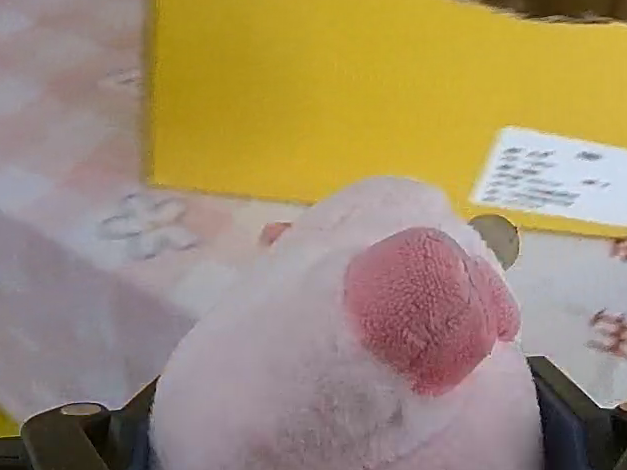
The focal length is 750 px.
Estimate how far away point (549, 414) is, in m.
0.114
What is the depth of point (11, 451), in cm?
8.8
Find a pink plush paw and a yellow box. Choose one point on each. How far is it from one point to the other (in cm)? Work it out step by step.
Pink plush paw: at (432, 308), depth: about 9.6 cm
Yellow box: at (365, 1), depth: about 25.1 cm
Difference in the image plane: about 8.1 cm
Depth difference = 25.1 - 9.6 = 15.5 cm
Distance = sqrt(difference in the image plane^2 + depth difference^2) = sqrt(8.1^2 + 15.5^2) = 17.5 cm
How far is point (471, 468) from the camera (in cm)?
10.1
